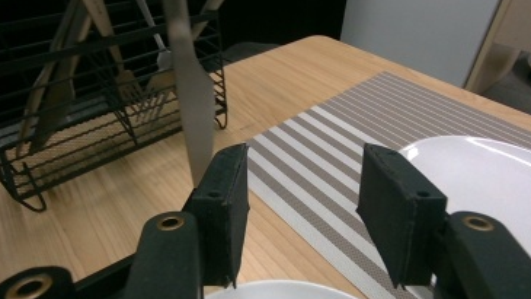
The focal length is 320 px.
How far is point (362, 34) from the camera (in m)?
1.661
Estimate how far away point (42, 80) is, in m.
0.236
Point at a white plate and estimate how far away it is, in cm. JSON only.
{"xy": [498, 181], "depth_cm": 29.6}
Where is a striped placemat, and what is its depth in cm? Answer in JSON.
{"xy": [387, 113], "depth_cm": 39.1}
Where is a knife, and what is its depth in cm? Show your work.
Position in the image: (194, 83)
Opposite edges: (176, 80), (206, 75)
Apparent size = sqrt((206 - 176)^2 + (80 - 75)^2) = 30 px
Real size: about 1.6 cm
Depth = focal length * real size / apparent size = 320 * 1.6 / 30 = 17.1 cm
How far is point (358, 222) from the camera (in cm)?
26.6
